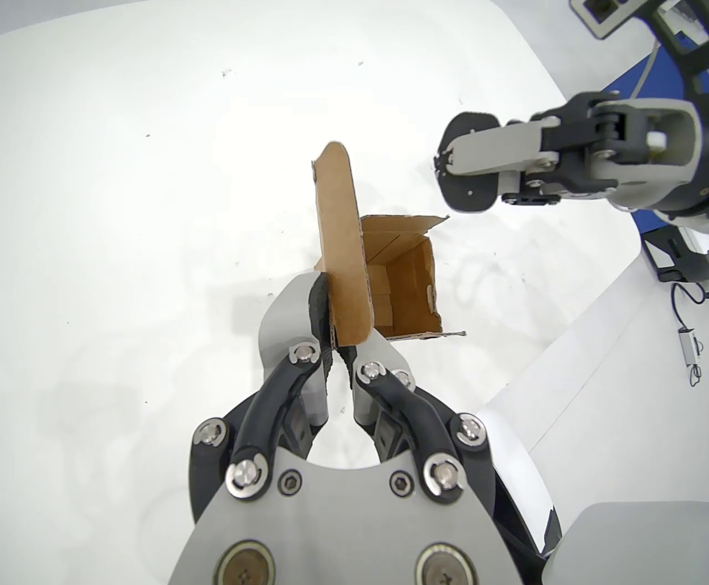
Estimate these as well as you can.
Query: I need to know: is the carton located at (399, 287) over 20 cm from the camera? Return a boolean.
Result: true
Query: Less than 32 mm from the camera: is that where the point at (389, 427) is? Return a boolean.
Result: false
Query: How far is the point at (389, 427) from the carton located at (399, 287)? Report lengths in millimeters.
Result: The segment joining the point at (389, 427) and the carton located at (399, 287) has a length of 188 mm.
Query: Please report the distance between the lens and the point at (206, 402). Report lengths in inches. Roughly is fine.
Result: In camera coordinates, the point at (206, 402) has a depth of 8 in.
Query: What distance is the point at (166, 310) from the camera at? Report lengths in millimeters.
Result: Looking through the camera, the point at (166, 310) is about 213 mm away.
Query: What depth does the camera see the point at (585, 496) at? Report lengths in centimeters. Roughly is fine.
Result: The range from the camera to the point at (585, 496) is 113 cm.
